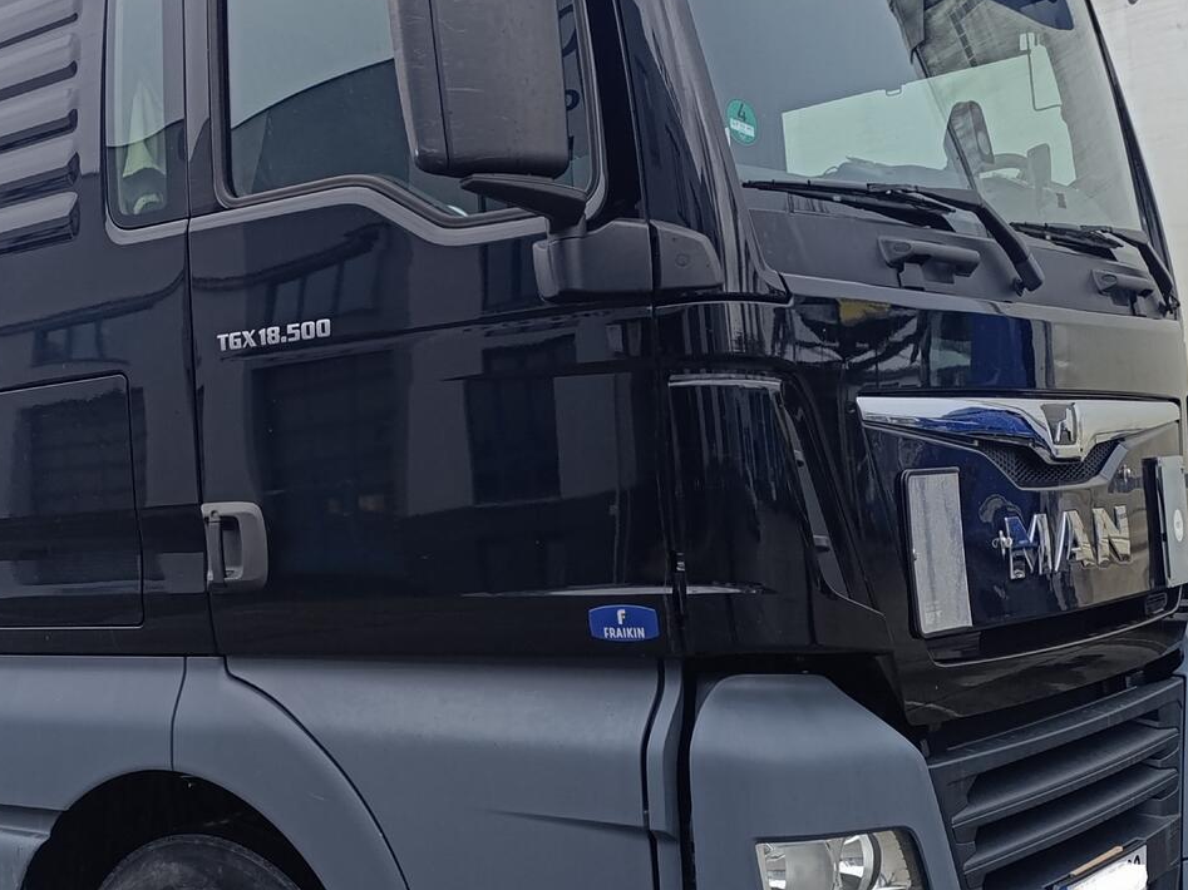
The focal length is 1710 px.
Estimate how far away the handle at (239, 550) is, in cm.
346.9
